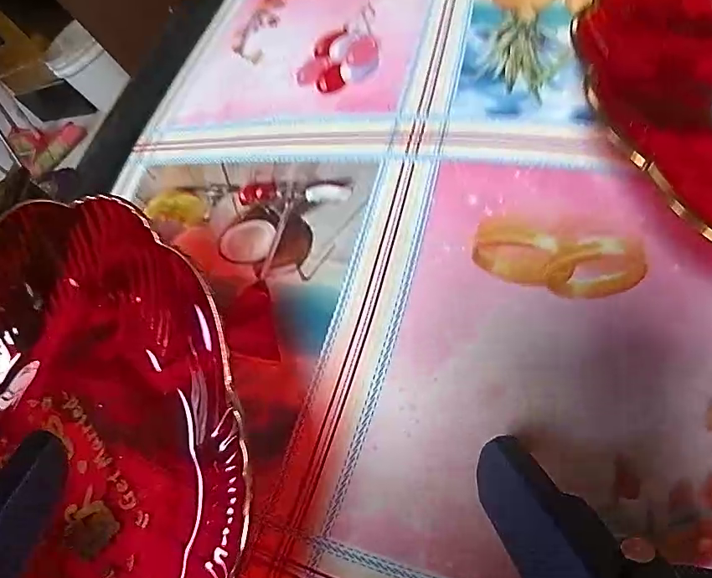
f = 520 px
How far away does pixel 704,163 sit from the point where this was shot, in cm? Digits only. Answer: 13.4
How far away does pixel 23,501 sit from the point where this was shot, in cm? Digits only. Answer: 8.1
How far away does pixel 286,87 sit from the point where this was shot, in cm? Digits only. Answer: 21.9
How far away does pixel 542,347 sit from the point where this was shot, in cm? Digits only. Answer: 13.4
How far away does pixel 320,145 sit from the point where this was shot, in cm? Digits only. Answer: 19.4
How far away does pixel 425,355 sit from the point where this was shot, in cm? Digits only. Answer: 14.5
